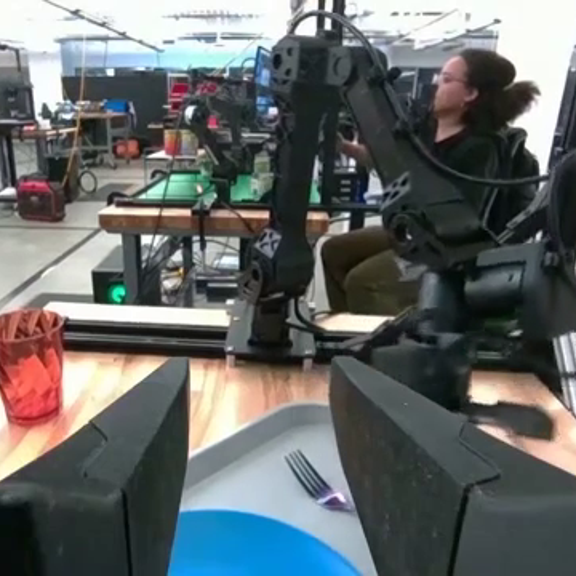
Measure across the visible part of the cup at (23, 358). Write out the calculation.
Physical span ≈ 13.3 cm
Edges: (23, 311), (23, 424)
Apparent span = 424 - 311 = 113 px
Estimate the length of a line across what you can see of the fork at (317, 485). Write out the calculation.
Physical span ≈ 8.1 cm
Edges: (287, 454), (341, 511)
Apparent span = √((341 - 287)² + (511 - 454)²) = 79 px
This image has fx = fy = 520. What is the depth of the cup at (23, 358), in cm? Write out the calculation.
Depth = focal length · physical span / apparent span = 520 · 13.3 / 113 = 61.2 cm
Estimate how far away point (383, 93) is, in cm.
51.3
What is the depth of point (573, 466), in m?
0.536
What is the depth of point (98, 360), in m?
0.756
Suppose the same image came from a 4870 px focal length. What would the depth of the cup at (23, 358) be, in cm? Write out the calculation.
Depth = focal length · physical span / apparent span = 4870 · 13.3 / 113 = 573.2 cm
